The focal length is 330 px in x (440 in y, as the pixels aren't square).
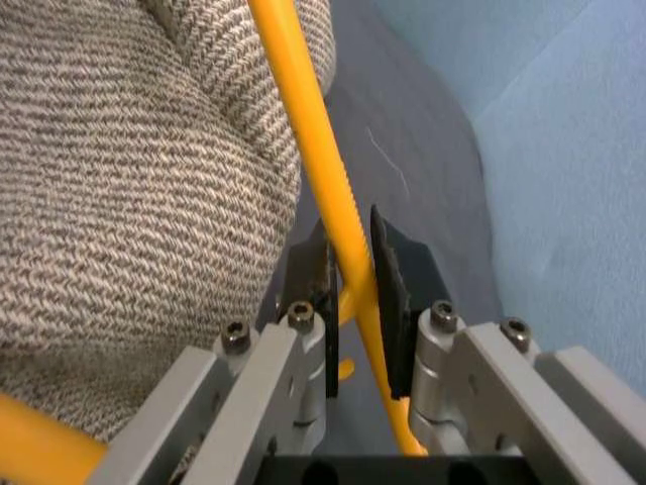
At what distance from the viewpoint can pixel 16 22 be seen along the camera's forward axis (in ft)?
0.471

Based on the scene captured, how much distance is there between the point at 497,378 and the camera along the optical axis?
0.065 meters

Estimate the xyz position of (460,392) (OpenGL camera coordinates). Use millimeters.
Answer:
(34, -27, -79)

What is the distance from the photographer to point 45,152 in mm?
137

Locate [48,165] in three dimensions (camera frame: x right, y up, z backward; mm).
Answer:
(-113, 25, -135)

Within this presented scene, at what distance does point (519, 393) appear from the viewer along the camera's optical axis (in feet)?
0.198

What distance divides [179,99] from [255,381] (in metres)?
0.120

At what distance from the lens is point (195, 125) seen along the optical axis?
148 mm

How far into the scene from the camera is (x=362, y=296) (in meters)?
0.122

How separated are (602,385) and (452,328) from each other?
0.102 ft

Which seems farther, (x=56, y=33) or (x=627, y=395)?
(x=56, y=33)

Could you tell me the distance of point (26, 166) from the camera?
0.439ft

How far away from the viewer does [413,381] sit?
0.094 meters

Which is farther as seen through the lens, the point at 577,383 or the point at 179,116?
the point at 179,116

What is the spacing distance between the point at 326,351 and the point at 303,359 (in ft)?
0.042

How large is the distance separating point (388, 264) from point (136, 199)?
10.3 cm

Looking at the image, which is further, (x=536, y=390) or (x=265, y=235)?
(x=265, y=235)

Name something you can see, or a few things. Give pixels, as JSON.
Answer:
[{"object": "yellow hanger", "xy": [303, 131]}]
